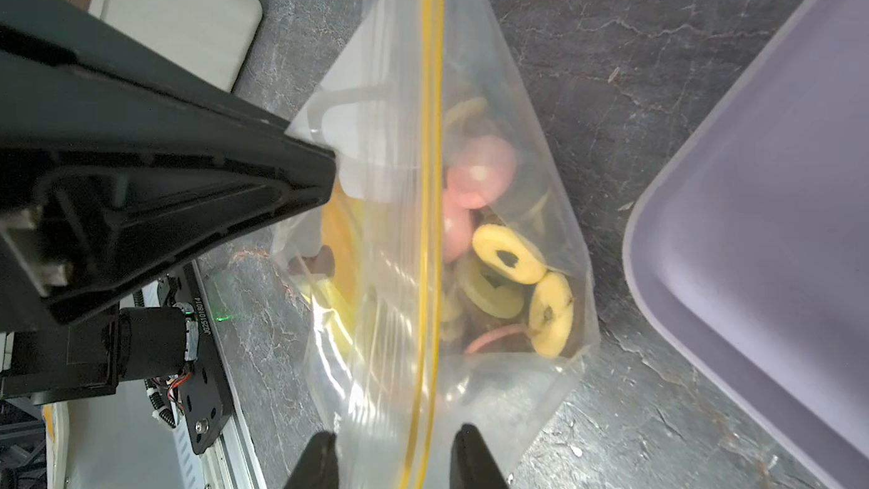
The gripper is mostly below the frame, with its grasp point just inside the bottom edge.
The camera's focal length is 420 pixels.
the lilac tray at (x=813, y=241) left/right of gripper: right
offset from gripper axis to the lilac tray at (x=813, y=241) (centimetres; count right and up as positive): 13.4, 2.4
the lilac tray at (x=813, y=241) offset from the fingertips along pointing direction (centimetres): 5.6
